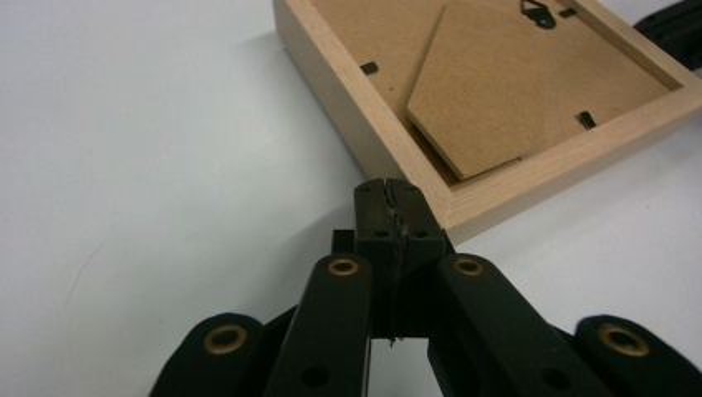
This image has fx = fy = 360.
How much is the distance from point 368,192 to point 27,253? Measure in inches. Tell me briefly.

A string stretched from point 368,192 to point 27,253 would measure 4 inches.

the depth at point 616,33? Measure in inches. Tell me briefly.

Point 616,33 lies at roughly 5 inches from the camera.

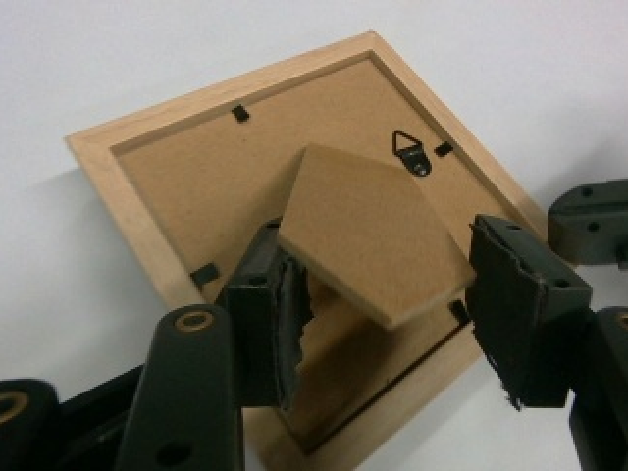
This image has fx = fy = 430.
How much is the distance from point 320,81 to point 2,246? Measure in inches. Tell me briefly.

A string stretched from point 320,81 to point 2,246 would measure 5 inches.

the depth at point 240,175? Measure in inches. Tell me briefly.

Point 240,175 lies at roughly 5 inches from the camera.

